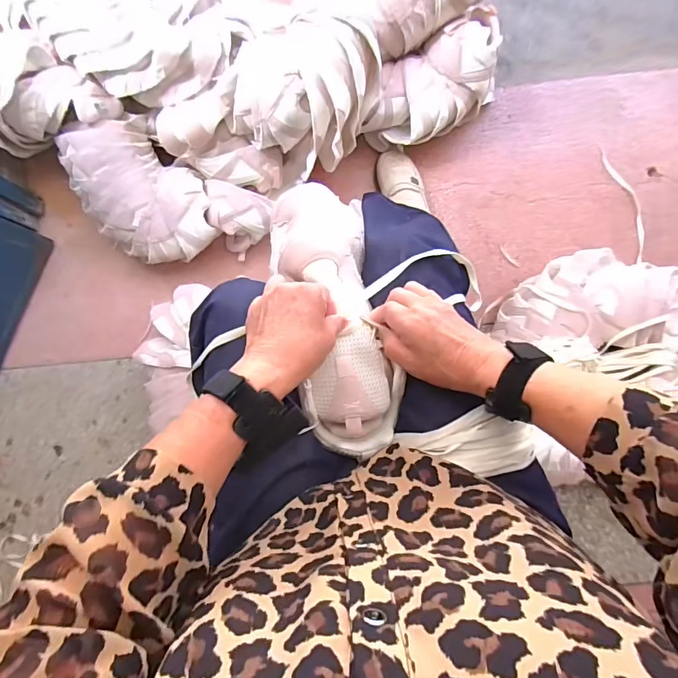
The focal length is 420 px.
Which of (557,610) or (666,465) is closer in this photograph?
(557,610)

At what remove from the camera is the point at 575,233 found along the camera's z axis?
0.881 metres

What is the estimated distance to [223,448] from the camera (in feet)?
0.920

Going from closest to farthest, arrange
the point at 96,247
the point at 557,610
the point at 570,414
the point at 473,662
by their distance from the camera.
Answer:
the point at 473,662 → the point at 557,610 → the point at 570,414 → the point at 96,247

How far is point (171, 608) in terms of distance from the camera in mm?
271

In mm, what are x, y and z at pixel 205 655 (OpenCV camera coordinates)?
(-64, 152, 204)

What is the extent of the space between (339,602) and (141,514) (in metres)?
0.120

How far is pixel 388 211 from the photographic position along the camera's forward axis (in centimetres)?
58.2

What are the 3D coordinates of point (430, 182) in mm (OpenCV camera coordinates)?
(195, -331, 897)

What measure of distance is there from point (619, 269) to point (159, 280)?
906mm

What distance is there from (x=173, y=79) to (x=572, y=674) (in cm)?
87.4

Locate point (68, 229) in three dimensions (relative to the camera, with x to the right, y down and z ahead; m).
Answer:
(-0.584, -0.237, 0.916)

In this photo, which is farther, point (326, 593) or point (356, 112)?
point (356, 112)

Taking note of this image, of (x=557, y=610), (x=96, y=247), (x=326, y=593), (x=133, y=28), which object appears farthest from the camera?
(x=96, y=247)

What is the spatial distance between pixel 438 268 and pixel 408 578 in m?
0.312

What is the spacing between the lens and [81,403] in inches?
34.73

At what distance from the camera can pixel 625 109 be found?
892 millimetres

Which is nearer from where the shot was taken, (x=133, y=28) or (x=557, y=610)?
(x=557, y=610)

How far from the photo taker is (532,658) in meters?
0.167

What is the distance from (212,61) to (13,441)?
0.844m

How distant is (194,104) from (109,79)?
169mm

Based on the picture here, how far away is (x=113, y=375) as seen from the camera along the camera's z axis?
2.897 ft

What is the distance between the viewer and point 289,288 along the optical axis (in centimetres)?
34.1
